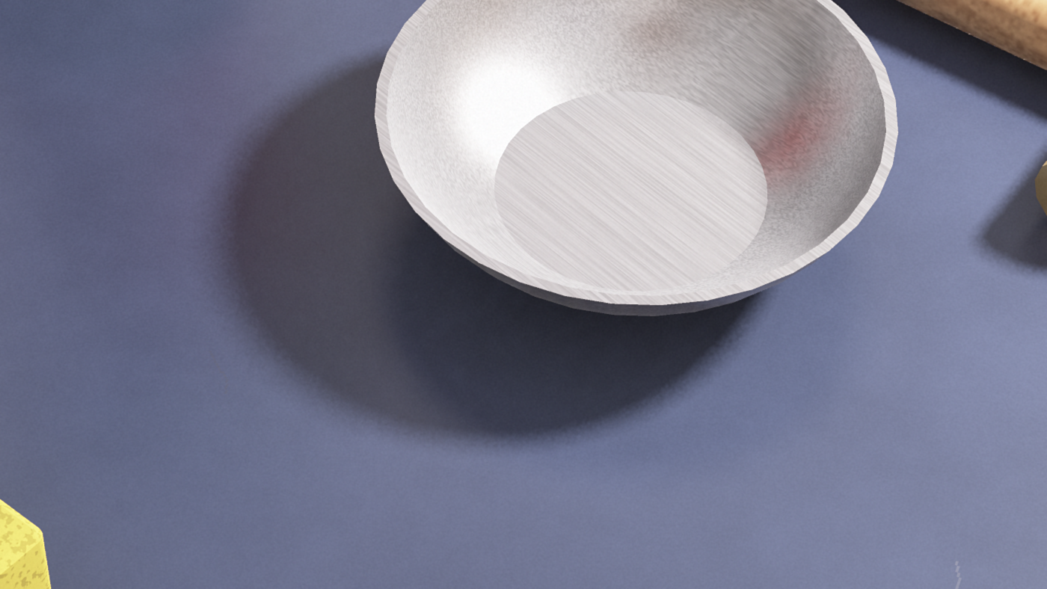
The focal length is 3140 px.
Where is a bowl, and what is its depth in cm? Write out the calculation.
Position in the image: (637, 142)
Edge pixels: (384, 158), (893, 158)
Size in pixels = 893 - 384 = 509 px
Real size ≈ 12.9 cm
Depth = focal length · real size / size in pixels = 3140 · 12.9 / 509 = 79.6 cm
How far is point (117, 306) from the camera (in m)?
0.80
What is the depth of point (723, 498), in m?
0.77
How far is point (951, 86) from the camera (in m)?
0.86
